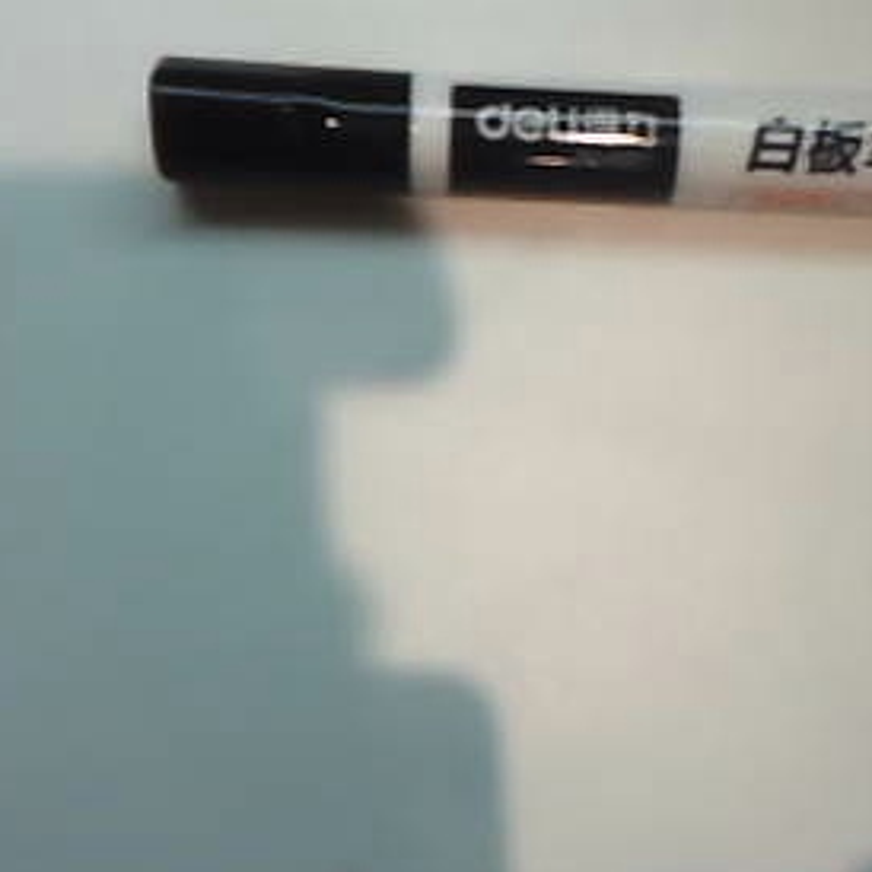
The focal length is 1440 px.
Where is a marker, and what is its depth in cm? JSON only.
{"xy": [230, 122], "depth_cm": 17.1}
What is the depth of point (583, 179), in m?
0.18
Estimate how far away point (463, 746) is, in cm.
18.7
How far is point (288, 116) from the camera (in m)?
0.17
